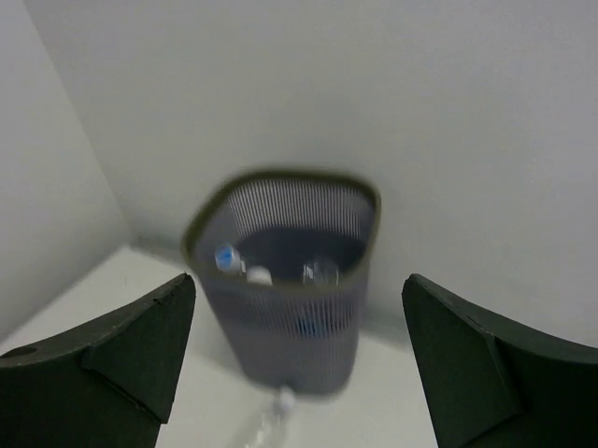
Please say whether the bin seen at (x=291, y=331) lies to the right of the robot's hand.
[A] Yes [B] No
B
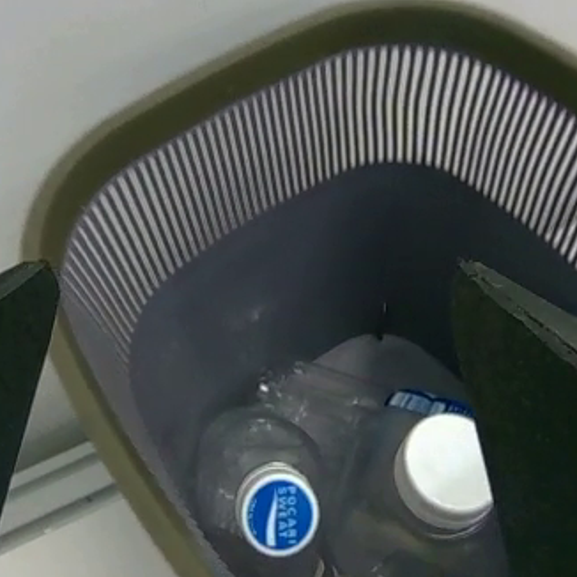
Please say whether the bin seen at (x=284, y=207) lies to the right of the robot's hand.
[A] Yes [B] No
A
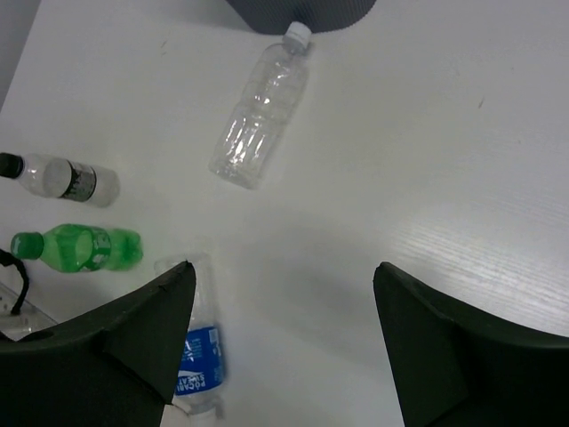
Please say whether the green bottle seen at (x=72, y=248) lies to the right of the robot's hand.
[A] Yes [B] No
B
